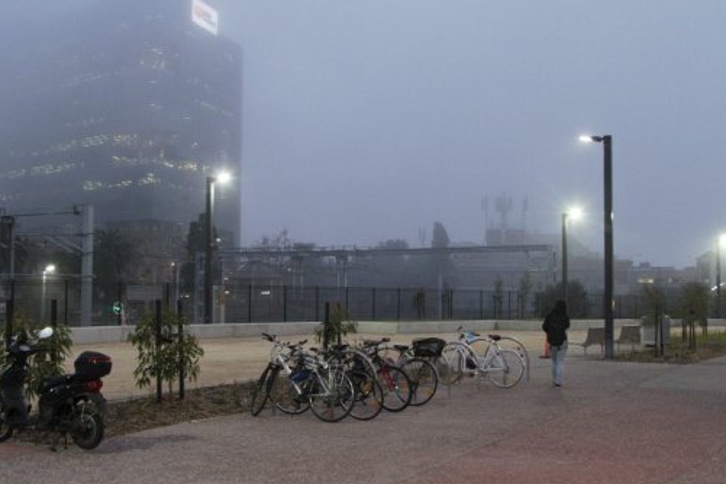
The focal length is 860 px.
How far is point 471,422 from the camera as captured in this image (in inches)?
417

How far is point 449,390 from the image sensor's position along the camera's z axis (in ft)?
44.8

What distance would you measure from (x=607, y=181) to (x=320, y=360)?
1299 centimetres

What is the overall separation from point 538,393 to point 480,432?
4167mm

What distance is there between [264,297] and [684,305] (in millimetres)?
25705

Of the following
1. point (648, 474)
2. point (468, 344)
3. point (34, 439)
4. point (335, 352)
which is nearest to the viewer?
point (648, 474)

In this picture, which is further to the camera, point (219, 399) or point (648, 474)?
point (219, 399)

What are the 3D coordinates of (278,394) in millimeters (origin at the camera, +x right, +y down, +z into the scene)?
(-1115, 2028, 11410)

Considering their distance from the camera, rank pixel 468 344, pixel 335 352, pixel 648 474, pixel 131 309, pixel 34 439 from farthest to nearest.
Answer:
pixel 131 309
pixel 468 344
pixel 335 352
pixel 34 439
pixel 648 474

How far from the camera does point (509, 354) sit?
1560 centimetres

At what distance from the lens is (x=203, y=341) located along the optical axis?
94.5ft

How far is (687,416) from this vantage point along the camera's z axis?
36.6 feet

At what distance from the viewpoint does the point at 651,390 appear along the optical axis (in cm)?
1422

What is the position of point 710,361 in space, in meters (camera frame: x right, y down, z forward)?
(8.59, 2.95, 21.21)

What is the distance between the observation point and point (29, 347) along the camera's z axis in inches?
377

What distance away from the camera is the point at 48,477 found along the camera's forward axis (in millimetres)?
7563

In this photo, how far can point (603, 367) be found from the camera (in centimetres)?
1877

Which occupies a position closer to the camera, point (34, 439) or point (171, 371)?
point (34, 439)

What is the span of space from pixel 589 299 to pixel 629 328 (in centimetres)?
4022

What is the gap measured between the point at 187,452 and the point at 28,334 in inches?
116

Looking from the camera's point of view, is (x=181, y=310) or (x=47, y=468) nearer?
(x=47, y=468)

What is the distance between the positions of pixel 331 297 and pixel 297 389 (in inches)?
1616

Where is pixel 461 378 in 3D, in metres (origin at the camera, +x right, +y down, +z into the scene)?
(1.63, 2.27, 14.25)
